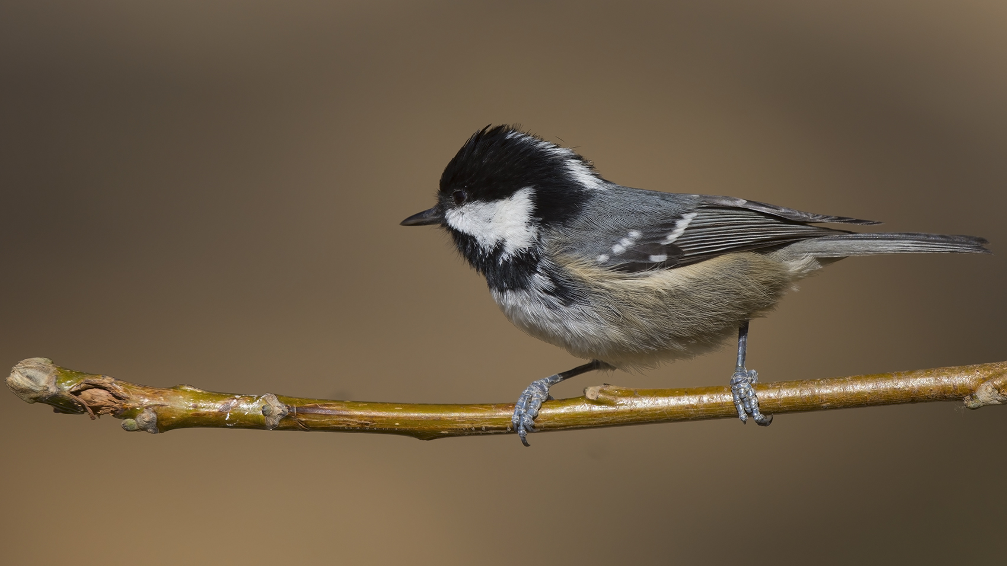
Question: Before I go further, how long is the bird near column 632, row 258?
a. 40.9 cm
b. 20.9 cm
c. 79.9 cm
d. 10.7 cm
Answer: d

Question: Give the depth of the bird near column 632, row 258 relative to the camera.
a. 45.0 cm
b. 9.1 cm
c. 15.5 cm
d. 26.4 cm
Answer: c

